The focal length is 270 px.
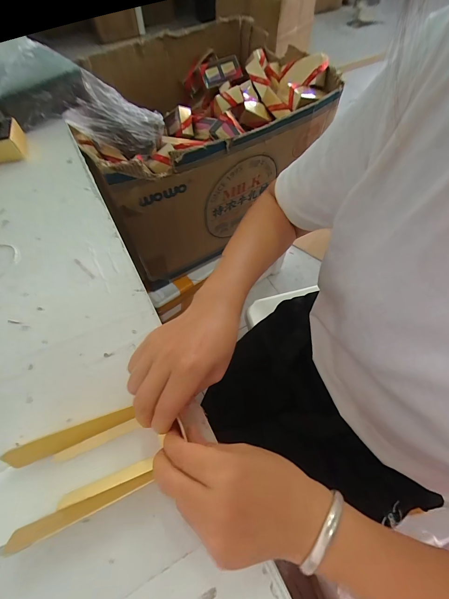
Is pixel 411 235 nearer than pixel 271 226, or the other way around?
pixel 411 235

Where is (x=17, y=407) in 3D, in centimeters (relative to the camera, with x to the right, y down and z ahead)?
(-19.2, 10.0, 25.4)

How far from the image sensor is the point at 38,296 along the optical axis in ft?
1.01

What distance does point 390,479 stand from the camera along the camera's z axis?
34.0 cm

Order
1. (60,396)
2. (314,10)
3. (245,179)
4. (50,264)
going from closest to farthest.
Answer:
(60,396), (50,264), (245,179), (314,10)

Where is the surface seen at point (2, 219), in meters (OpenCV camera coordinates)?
(-0.291, -0.105, 0.361)

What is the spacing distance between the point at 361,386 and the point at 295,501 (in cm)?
16.6

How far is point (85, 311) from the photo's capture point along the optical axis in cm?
30.0

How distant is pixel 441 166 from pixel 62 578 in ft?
1.28

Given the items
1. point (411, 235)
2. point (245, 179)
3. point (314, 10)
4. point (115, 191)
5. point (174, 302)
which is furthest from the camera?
point (314, 10)

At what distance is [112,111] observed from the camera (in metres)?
0.53

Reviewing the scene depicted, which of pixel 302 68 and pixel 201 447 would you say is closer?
pixel 201 447

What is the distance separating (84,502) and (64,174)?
41.7 cm

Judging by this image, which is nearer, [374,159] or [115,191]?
[374,159]

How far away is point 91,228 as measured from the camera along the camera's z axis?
0.36 metres

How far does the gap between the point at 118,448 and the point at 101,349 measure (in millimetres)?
95

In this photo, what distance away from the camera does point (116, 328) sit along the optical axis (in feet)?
0.96

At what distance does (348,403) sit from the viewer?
35.2 cm

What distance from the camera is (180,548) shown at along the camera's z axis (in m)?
0.21

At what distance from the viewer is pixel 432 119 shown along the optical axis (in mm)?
181

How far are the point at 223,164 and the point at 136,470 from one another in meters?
0.53

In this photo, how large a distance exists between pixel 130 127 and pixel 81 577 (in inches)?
26.49

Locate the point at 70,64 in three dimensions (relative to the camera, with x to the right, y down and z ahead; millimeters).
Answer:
(-255, -389, 455)
